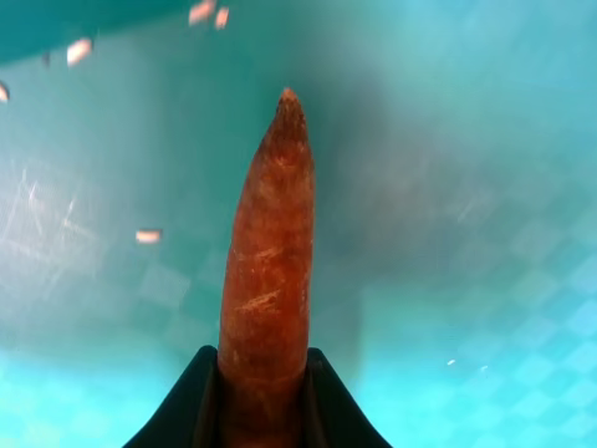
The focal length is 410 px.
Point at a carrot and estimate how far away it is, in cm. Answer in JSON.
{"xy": [263, 349], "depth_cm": 7.5}
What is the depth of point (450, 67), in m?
0.097
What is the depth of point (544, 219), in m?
0.117
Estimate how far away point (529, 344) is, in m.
0.136
